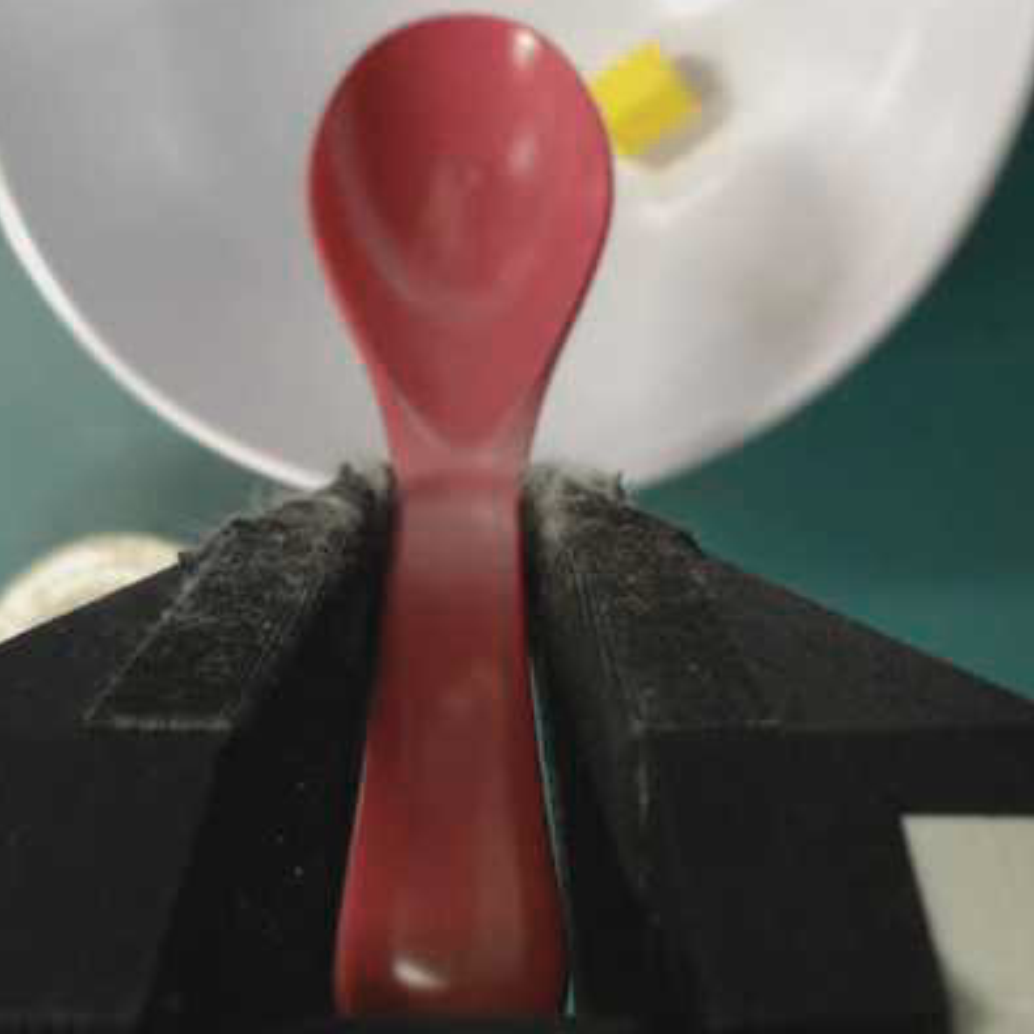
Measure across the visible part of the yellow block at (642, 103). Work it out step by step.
Actual size ≈ 1.3 cm
Edges: (615, 62), (663, 134)
Size in the image = √((663 − 615)² + (134 − 62)²) = 87 px
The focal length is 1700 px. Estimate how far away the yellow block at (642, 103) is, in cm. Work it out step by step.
Distance = focal length × actual size / size in the image = 1700 × 1.3 / 87 = 25.4 cm
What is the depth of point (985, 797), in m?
0.083
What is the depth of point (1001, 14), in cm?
21.5
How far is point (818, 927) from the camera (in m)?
0.075
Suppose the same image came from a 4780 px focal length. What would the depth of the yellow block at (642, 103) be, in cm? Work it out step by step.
Distance = focal length × actual size / size in the image = 4780 × 1.3 / 87 = 71.4 cm
